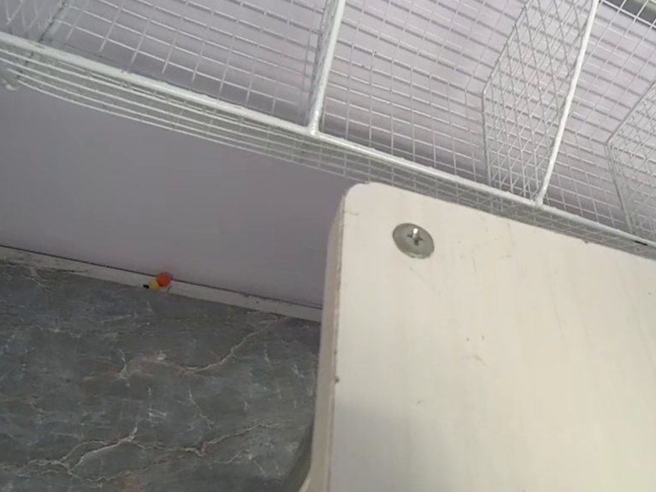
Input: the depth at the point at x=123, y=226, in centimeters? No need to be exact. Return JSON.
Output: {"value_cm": 55}
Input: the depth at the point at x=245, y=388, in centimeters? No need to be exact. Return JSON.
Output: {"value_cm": 51}
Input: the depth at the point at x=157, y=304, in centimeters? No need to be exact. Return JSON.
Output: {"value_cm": 54}
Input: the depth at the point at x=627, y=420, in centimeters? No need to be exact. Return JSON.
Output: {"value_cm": 14}
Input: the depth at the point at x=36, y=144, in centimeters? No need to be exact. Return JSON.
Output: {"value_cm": 50}
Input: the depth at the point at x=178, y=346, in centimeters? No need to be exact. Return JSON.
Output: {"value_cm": 52}
